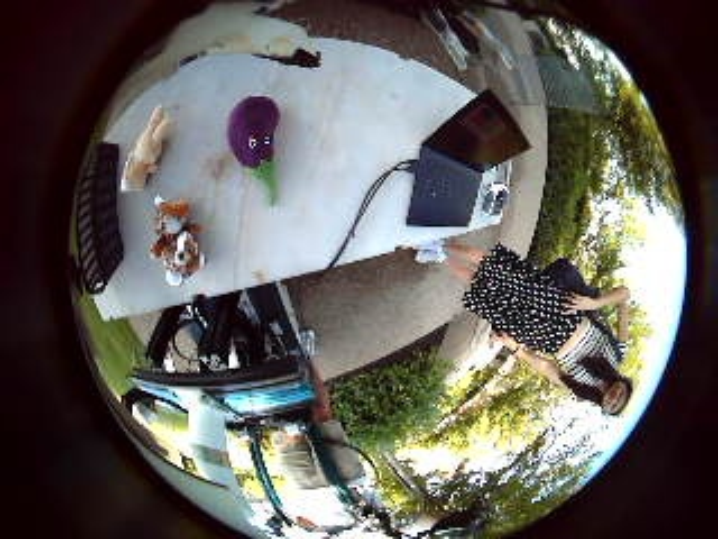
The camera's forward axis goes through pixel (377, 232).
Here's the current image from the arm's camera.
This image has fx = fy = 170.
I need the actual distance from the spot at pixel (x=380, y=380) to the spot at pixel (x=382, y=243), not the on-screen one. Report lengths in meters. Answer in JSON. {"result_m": 1.75}
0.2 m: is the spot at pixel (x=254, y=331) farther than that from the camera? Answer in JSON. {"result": true}
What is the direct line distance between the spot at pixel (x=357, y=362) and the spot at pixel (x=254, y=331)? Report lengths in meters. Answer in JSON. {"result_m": 1.27}
